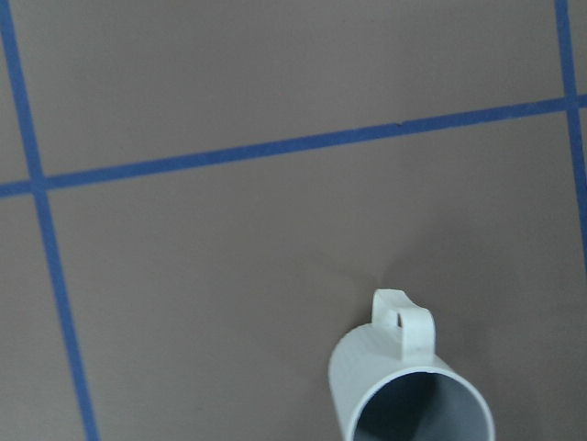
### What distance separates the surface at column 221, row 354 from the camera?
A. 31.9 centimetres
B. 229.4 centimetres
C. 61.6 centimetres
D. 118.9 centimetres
A

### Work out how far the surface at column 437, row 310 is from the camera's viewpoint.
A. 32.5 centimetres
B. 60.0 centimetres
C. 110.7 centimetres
A

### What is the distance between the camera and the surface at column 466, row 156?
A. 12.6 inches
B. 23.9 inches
A

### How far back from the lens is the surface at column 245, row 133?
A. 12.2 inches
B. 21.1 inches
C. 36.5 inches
A

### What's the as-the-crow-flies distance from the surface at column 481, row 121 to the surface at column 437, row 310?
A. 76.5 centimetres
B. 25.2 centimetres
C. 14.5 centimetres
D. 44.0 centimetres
C

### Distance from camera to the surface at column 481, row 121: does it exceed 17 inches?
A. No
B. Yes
A

